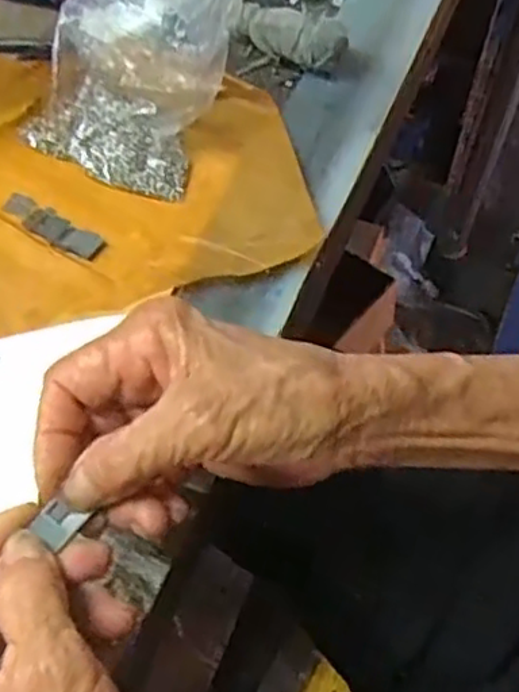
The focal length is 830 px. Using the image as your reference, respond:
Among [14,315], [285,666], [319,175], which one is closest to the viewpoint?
[14,315]

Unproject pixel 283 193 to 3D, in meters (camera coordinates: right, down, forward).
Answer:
(0.012, -0.075, 0.402)

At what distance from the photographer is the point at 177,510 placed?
283 mm

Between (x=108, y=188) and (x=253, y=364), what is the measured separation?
0.185 meters

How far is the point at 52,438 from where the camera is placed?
0.281 m

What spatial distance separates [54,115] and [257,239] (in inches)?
5.44

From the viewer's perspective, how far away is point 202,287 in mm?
374

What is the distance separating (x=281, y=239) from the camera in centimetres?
38.5

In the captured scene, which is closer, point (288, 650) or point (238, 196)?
point (238, 196)

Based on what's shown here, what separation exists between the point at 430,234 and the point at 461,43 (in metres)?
0.300

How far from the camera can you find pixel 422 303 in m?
1.099

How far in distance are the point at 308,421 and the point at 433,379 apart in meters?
0.050

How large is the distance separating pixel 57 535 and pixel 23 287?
0.147 meters

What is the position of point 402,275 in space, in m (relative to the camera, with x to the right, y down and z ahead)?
(0.195, -0.099, 1.130)

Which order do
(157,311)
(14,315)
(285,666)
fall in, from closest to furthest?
1. (157,311)
2. (14,315)
3. (285,666)

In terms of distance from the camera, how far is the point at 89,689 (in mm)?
221

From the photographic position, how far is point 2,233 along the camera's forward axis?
400mm

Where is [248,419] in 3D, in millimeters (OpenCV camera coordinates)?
(-4, 22, 261)

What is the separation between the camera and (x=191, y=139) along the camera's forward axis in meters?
0.432

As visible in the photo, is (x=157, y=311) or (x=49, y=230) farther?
(x=49, y=230)

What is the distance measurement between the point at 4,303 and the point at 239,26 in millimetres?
215

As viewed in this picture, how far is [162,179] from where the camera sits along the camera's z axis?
1.355 feet

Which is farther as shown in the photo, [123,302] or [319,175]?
[319,175]
